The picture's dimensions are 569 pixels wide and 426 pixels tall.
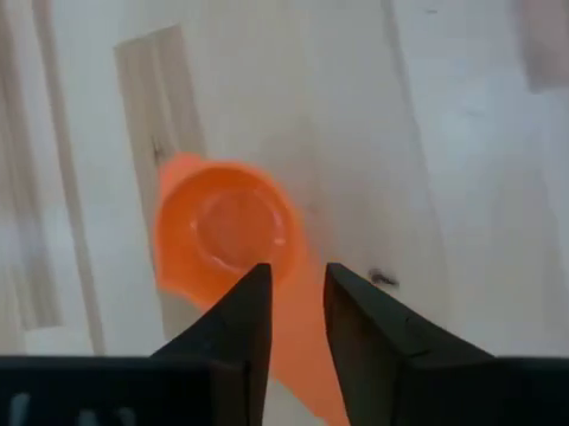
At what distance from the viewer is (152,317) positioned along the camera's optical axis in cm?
18.7

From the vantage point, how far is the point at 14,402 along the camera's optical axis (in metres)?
0.03

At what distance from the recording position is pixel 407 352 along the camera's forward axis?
0.201ft

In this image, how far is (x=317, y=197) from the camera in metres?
0.17

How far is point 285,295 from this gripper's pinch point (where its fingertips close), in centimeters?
6.7

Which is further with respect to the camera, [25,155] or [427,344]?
[25,155]

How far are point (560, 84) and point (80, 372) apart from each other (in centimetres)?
18.3

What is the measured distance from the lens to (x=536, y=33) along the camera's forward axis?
154 millimetres

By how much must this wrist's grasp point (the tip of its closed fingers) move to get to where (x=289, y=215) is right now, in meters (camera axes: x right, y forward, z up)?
(-0.003, 0.061, 0.018)

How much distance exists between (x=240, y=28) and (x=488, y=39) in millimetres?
105

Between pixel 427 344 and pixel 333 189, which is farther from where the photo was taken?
pixel 333 189

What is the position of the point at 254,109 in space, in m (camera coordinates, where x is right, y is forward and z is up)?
(-0.014, 0.176, 0.047)

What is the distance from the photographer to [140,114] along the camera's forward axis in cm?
18.8

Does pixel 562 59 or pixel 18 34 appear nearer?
pixel 562 59

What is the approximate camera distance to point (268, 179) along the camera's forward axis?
173 mm

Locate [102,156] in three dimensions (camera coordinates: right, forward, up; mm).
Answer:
(-93, 192, 29)

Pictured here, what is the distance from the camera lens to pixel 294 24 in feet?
0.56

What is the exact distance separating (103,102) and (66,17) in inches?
2.03

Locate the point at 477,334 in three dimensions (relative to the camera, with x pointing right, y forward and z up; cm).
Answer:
(7.8, 15.8, -4.9)

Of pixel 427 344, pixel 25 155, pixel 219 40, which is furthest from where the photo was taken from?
pixel 25 155

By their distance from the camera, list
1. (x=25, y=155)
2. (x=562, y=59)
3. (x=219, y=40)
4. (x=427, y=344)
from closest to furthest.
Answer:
(x=427, y=344) < (x=562, y=59) < (x=219, y=40) < (x=25, y=155)

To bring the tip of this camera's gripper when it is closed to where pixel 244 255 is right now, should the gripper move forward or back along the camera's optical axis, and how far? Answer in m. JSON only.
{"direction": "forward", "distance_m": 0.065}

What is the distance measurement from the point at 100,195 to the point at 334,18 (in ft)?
0.46

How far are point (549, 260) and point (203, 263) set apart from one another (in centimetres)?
14.2

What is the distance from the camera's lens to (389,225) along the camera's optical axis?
165 mm

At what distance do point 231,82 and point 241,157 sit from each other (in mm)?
36

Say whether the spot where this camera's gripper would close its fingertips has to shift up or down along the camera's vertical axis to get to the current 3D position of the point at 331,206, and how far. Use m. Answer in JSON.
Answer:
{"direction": "up", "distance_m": 0.022}
